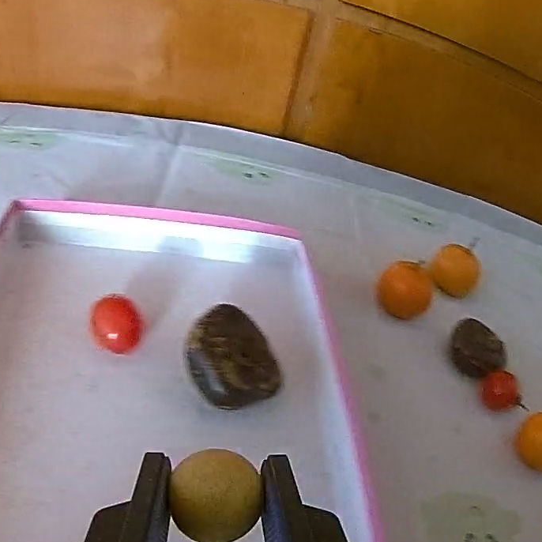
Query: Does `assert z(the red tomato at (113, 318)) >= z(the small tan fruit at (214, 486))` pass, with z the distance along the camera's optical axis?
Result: Yes
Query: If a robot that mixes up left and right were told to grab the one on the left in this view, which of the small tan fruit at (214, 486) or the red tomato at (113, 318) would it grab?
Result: The small tan fruit
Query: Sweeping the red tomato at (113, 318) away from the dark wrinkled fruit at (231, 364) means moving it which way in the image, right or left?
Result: Left
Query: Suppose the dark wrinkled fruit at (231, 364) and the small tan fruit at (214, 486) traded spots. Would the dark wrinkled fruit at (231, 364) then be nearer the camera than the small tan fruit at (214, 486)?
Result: Yes
